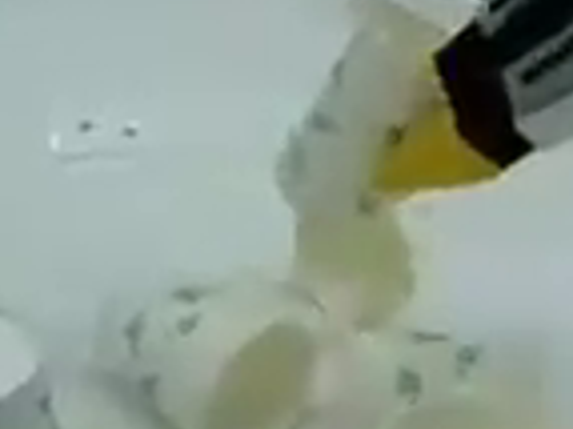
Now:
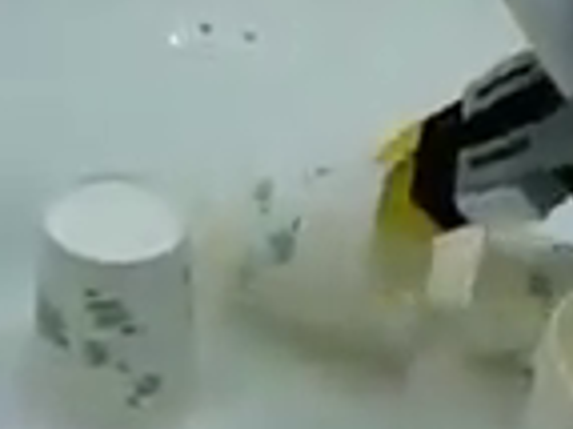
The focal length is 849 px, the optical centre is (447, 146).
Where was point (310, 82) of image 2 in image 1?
[192, 174]
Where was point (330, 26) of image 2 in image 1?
[214, 111]
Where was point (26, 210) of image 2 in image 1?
out of view
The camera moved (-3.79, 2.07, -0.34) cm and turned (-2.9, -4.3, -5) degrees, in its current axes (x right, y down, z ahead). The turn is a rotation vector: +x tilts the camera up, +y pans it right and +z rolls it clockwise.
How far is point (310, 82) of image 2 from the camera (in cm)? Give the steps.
Same point in image 1: (192, 174)
Lens distortion: too large to triangulate
Estimated depth ~ 57.9 cm
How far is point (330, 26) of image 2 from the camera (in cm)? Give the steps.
Same point in image 1: (214, 111)
Lens distortion: too large to triangulate
Estimated depth ~ 67.2 cm
